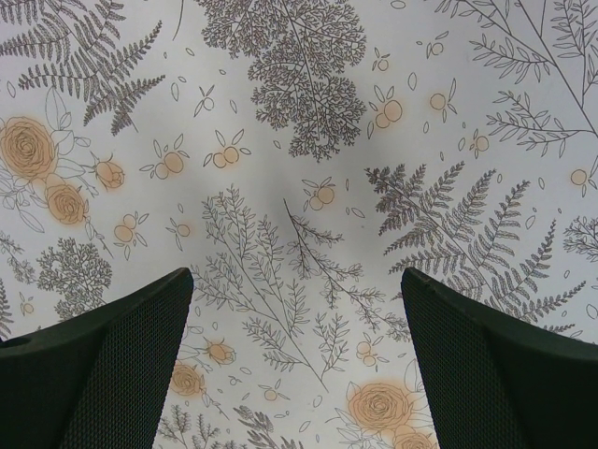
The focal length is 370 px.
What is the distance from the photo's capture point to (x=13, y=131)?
0.230 m

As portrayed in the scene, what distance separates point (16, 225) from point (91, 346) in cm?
22.8

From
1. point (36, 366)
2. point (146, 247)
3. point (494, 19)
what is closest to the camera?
point (36, 366)

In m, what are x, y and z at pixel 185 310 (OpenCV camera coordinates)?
(-0.044, 0.031, 0.141)

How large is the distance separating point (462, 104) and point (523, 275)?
4.22 inches

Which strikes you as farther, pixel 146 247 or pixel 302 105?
pixel 146 247

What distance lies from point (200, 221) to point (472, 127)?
0.168 m

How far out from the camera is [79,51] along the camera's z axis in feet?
0.697

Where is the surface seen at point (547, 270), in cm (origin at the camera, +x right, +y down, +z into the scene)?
(14.6, 2.5, 21.5)

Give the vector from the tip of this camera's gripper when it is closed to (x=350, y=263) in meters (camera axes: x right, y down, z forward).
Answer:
(0.033, 0.002, 0.078)

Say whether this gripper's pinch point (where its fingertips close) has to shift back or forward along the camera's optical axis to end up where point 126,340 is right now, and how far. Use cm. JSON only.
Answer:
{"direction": "back", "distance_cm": 5.6}

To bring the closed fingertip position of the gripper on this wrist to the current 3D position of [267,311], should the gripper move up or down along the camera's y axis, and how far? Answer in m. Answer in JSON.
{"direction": "down", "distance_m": 0.036}

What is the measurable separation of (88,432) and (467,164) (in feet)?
0.670

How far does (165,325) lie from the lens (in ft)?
0.391

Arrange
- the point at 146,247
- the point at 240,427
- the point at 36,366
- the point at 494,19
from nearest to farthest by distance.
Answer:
the point at 36,366 < the point at 494,19 < the point at 146,247 < the point at 240,427

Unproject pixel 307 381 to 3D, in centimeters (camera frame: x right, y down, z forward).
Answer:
(0.6, 10.6, 25.4)

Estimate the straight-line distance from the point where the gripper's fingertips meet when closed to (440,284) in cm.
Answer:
5.5

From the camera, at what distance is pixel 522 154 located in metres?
0.199

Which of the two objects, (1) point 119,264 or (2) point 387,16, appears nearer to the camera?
(2) point 387,16

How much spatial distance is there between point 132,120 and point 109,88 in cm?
2.2

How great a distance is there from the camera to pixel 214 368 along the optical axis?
0.260 metres

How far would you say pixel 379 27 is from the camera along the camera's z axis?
0.191 m

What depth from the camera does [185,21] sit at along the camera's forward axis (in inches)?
7.92

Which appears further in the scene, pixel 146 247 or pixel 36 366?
pixel 146 247

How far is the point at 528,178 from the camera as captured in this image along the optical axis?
20.2 centimetres

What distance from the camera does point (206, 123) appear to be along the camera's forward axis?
0.215 metres
